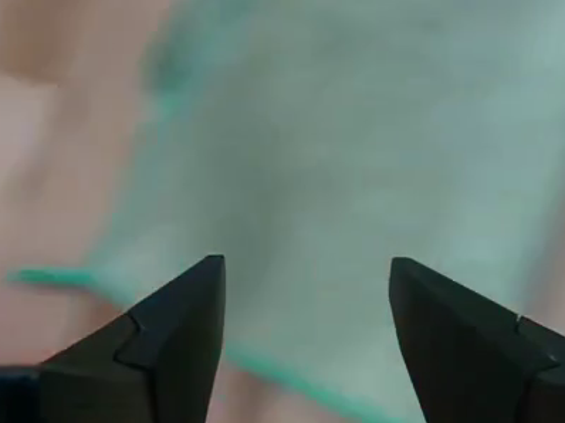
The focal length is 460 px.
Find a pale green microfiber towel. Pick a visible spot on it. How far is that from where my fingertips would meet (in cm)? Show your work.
Where the fingertips would meet: pixel (317, 281), depth: about 11.0 cm
Pale green microfiber towel: pixel (379, 67), depth: about 23.0 cm
Ahead = object depth - fingertip depth = 23.0 - 11.0 = 12.0 cm
Right of the fingertips: about 4.3 cm
Down from the fingertips: about -8.6 cm
Distance = sqrt(ahead^2 + right^2 + down^2) = sqrt(12.0^2 + 4.3^2 + (-8.6)^2) = 15.4 cm
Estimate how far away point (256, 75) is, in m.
0.222
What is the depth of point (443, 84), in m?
0.233
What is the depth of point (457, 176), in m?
0.227
